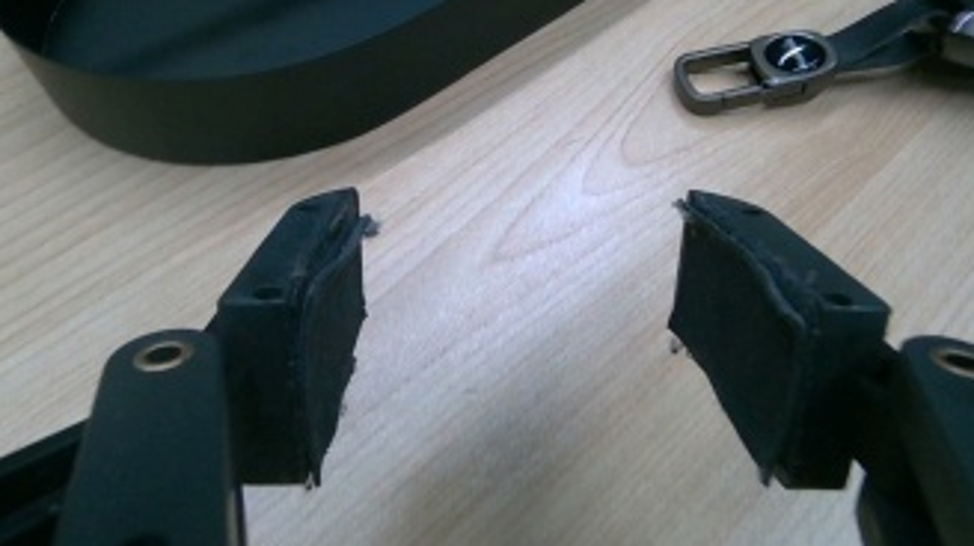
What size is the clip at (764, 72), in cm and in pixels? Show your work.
Physical size ≈ 4.2 cm
Opposite edges: (679, 89), (836, 58)
Size in pixels = √((836 − 679)² + (89 − 58)²) = 160 px
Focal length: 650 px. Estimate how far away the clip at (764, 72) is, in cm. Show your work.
Distance from the camera = focal length × physical size / size in pixels = 650 × 4.2 / 160 = 17.1 cm
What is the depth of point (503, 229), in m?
0.158
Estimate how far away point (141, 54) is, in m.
0.203
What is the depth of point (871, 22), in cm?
17.9
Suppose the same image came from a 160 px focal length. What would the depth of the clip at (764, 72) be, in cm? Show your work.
Distance from the camera = focal length × physical size / size in pixels = 160 × 4.2 / 160 = 4.2 cm
